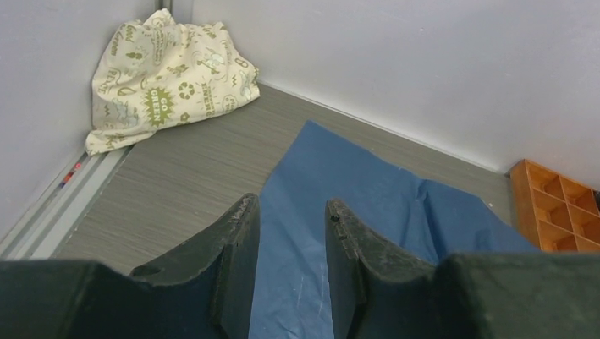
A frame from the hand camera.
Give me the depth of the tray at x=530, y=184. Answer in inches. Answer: 31.4 in
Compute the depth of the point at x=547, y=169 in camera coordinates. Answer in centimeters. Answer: 84.8 cm
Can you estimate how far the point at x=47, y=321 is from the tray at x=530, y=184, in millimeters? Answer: 928 mm
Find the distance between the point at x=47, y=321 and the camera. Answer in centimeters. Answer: 3.1 cm
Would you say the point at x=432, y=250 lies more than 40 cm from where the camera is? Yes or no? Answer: yes
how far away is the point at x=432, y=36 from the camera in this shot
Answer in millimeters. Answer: 679 mm
